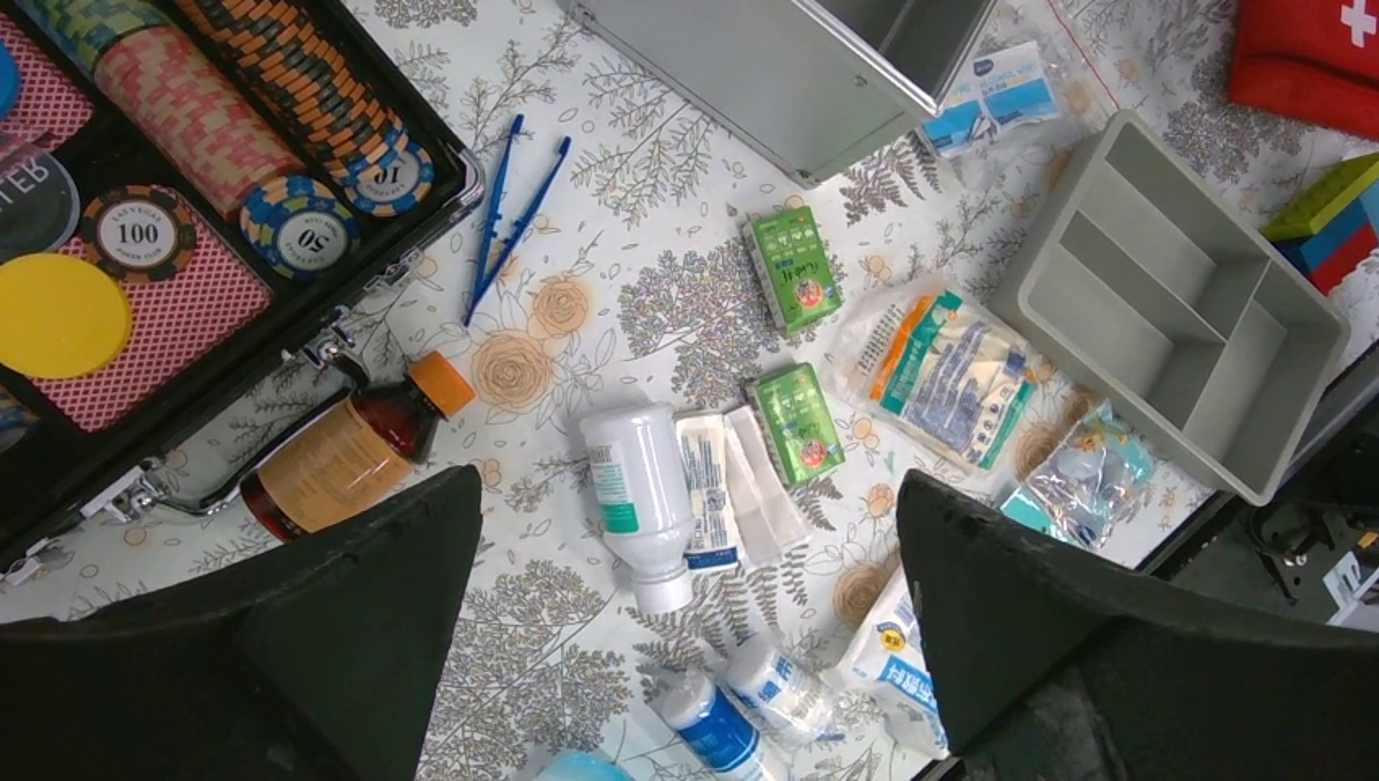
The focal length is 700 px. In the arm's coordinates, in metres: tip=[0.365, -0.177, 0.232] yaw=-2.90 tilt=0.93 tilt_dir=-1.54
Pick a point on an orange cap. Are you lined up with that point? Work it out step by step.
Orange cap: pixel (433, 373)
Where the gripper would land if lowered straight down: (571, 443)
Error right in the image ~ -0.065 m
Error up in the image ~ 0.033 m
Image right, in the arm's axes = (cos(yaw), sin(yaw)) = (cos(-2.90), sin(-2.90)) = (-0.971, -0.239)
Image up, in the arm's axes = (-sin(yaw), cos(yaw)) = (0.239, -0.971)
Move = error right * image right + error up * image up = -0.065 * (-0.971, -0.239) + 0.033 * (0.239, -0.971) = (0.071, -0.017) m
Goal = tip + move = (0.365, -0.177) + (0.071, -0.017) = (0.436, -0.194) m
Distance to move = sqrt(0.071**2 + (-0.017)**2) = 0.073 m
Lined up (within 0.02 m)? 0.073 >= 0.02, so no
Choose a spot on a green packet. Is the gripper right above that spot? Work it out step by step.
Green packet: pixel (783, 239)
Where the gripper would land if lowered straight down: (571, 443)
Error right in the image ~ 0.107 m
Error up in the image ~ 0.107 m
Image right, in the arm's axes = (cos(yaw), sin(yaw)) = (cos(-2.90), sin(-2.90)) = (-0.971, -0.239)
Image up, in the arm's axes = (-sin(yaw), cos(yaw)) = (0.239, -0.971)
Move = error right * image right + error up * image up = 0.107 * (-0.971, -0.239) + 0.107 * (0.239, -0.971) = (-0.078, -0.129) m
Goal = tip + move = (0.365, -0.177) + (-0.078, -0.129) = (0.287, -0.306) m
Distance to move = sqrt((-0.078)**2 + (-0.129)**2) = 0.151 m
Lined up (within 0.02 m)? 0.151 >= 0.02, so no
